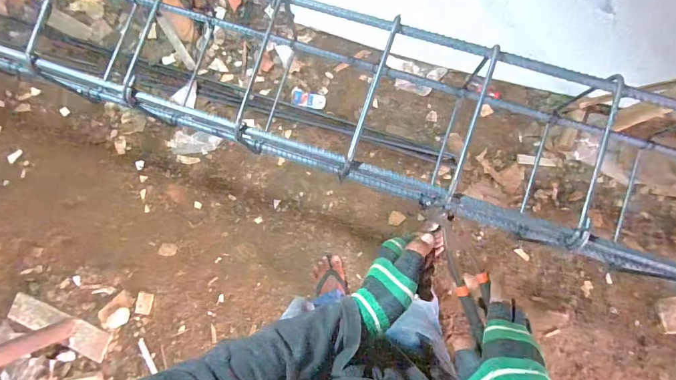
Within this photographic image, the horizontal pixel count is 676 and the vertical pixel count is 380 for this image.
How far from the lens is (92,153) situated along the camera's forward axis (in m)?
1.521

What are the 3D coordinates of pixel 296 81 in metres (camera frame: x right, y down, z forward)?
(-0.157, -0.415, 1.428)

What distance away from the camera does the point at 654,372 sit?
1239 mm

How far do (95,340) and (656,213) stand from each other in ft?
6.686

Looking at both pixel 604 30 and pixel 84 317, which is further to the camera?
pixel 604 30

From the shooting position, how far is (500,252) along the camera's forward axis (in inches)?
53.98

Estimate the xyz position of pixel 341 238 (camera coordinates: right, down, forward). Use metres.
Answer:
(0.011, 0.173, 1.344)

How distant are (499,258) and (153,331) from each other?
126.6cm

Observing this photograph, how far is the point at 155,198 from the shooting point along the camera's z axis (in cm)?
139.4

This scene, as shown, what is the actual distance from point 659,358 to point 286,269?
1281mm

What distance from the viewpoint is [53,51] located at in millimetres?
1623

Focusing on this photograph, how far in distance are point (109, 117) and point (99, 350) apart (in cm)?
84.4

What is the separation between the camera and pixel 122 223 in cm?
141.8

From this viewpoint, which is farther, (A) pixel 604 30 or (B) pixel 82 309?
(A) pixel 604 30

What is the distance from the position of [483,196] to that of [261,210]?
2.688ft

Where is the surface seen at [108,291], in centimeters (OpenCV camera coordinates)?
(-82.8, 36.6, 134.4)

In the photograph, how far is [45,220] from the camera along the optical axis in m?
1.478

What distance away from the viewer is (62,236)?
142.7 centimetres

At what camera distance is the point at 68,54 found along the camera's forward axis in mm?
1685

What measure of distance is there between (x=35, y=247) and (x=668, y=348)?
2.263m
